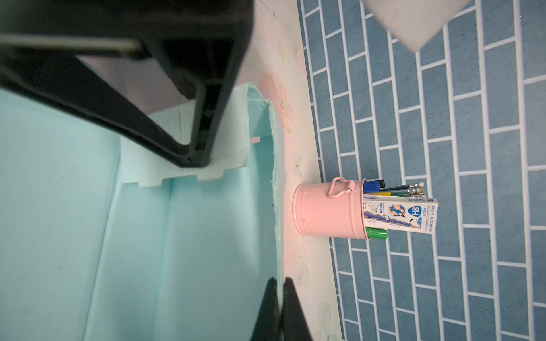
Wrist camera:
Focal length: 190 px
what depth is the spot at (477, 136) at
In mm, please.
Approx. 343 millimeters
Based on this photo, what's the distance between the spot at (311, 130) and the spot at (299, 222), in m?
Approx. 0.22 meters
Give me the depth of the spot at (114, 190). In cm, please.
Approx. 13 centimeters
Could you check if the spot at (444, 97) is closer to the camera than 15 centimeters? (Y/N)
N
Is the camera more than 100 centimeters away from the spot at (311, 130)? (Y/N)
N
